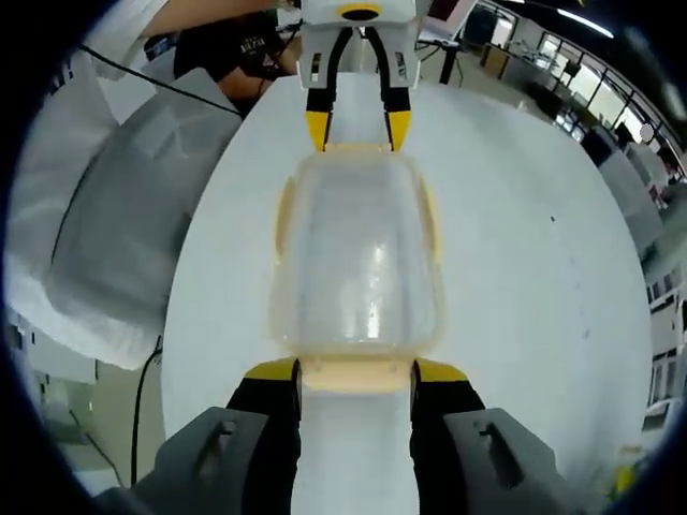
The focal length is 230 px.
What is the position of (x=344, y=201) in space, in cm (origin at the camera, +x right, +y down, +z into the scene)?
(-0.8, -6.2, 22.6)

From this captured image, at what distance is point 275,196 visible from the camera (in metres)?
0.280

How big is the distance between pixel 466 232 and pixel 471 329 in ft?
0.407

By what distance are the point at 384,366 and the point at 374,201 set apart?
0.537 ft

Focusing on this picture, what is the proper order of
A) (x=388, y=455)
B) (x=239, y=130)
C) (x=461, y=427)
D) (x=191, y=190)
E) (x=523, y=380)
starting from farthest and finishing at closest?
1. (x=239, y=130)
2. (x=191, y=190)
3. (x=523, y=380)
4. (x=388, y=455)
5. (x=461, y=427)

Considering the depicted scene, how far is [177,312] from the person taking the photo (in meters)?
0.212

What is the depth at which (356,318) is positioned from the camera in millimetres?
180

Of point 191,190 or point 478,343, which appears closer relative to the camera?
point 478,343

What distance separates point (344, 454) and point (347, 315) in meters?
0.145

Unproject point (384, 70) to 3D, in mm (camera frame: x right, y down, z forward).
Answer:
(27, -159, 137)

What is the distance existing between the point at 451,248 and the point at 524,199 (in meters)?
0.209

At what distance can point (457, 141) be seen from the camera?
1.152ft

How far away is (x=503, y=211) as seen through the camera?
0.932 feet

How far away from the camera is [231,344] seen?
20.3cm

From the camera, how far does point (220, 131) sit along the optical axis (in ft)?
1.089

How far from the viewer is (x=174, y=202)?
0.263 metres

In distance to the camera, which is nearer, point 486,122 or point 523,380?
point 523,380

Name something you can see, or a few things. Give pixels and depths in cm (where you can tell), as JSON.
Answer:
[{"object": "white bag", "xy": [118, 204]}, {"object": "container", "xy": [360, 258], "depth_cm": 20.3}]
